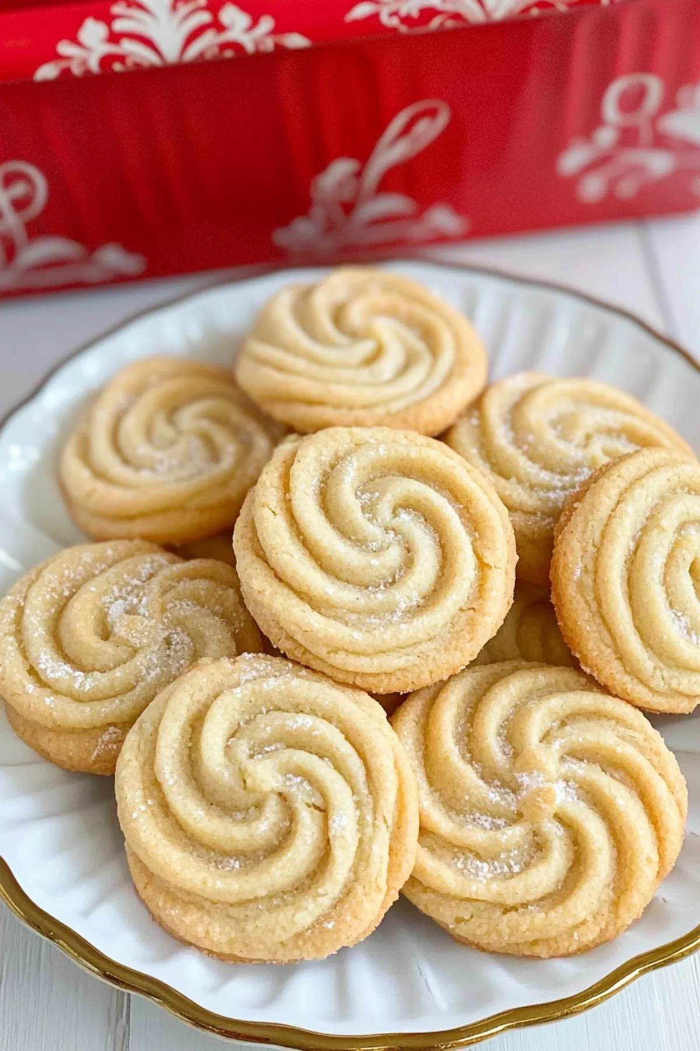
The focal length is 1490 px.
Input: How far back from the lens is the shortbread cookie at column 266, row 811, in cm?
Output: Around 26 cm.
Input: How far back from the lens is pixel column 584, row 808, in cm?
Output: Around 27 cm.
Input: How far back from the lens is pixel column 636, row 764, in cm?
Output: Around 27 cm.
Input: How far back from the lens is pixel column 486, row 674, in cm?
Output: Around 28 cm.
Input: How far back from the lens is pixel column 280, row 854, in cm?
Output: Around 26 cm.
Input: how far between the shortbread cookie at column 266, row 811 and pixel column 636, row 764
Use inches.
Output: About 3 in, straight-line.
